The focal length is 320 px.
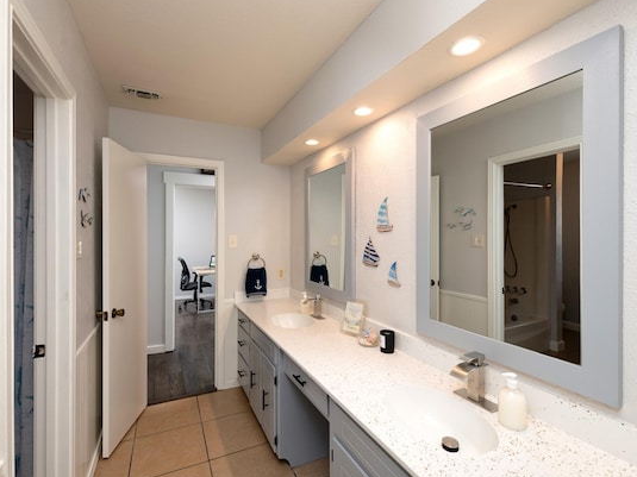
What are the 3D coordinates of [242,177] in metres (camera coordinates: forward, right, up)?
(2.95, -0.72, 0.57)

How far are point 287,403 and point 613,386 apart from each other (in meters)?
1.51

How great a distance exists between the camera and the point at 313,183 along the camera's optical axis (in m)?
2.66

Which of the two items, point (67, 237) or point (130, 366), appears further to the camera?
point (130, 366)

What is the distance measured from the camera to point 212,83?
6.97 feet

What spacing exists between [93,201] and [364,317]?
1.82m

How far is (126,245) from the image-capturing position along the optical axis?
7.20 feet

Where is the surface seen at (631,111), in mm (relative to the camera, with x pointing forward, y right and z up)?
(877, 850, 346)

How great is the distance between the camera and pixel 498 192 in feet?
4.23

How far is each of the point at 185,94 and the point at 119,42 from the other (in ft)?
2.02

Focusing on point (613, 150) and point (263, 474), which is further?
point (263, 474)

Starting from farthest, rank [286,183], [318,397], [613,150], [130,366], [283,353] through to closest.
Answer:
[286,183] > [130,366] > [283,353] > [318,397] > [613,150]

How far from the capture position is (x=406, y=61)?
125 cm

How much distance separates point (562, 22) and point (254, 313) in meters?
2.32

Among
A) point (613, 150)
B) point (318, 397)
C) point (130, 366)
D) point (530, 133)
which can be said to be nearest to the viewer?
point (613, 150)

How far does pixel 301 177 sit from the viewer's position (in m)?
2.88

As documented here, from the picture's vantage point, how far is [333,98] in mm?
1754

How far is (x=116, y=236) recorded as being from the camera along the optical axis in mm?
2021

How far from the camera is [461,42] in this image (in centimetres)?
113

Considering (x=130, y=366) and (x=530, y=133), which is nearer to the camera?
(x=530, y=133)

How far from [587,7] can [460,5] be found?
14.3 inches

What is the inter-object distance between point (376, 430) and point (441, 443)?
21 centimetres

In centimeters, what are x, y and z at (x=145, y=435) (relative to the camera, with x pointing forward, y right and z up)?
(220, -121, -139)
